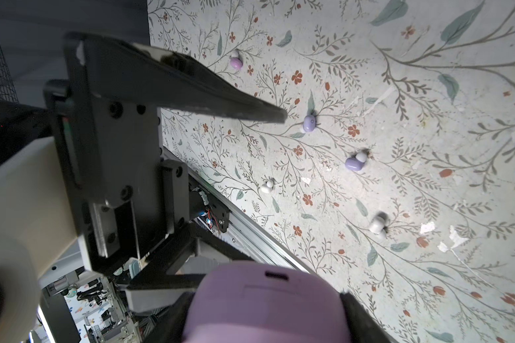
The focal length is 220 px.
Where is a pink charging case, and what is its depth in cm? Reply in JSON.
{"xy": [265, 329], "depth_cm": 6.5}
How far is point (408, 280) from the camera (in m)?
0.278
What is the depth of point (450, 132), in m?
0.212
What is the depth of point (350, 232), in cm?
31.5
